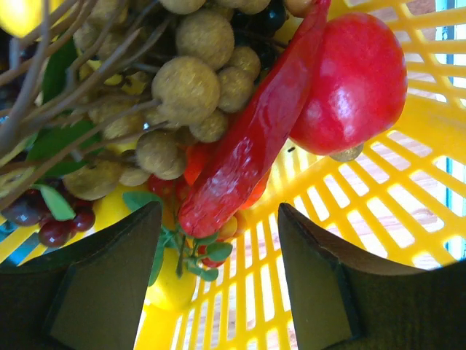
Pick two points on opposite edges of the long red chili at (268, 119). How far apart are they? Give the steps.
Real size ≈ 13.2 cm
Edge pixels: (191, 234), (320, 44)
Apparent size = √((320 − 191)² + (234 − 44)²) = 230 px
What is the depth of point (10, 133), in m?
0.095
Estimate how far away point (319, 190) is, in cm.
22.1
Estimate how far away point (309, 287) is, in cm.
9.2
